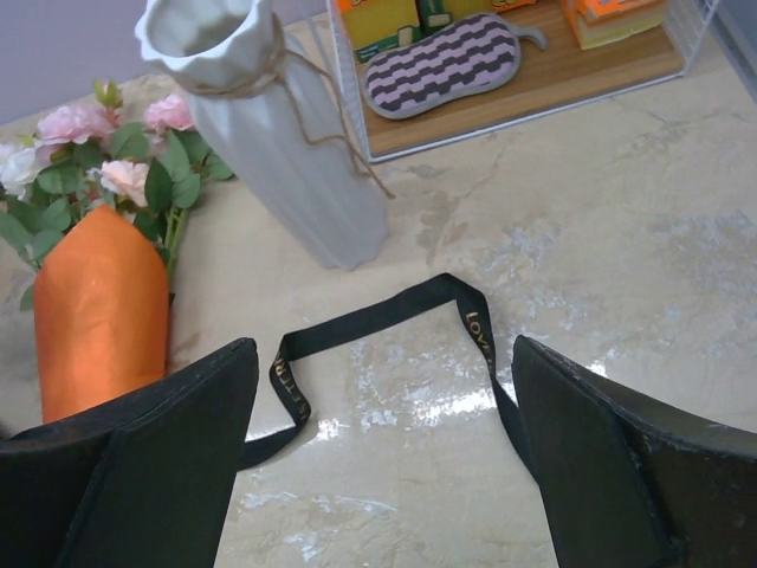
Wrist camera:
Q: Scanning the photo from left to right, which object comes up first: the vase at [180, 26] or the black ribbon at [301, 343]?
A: The vase
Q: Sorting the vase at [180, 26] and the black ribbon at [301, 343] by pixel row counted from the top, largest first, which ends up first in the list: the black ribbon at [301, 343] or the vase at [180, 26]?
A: The black ribbon
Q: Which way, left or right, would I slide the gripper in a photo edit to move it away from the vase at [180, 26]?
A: Right
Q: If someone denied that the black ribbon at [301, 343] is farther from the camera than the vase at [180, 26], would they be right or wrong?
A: Wrong
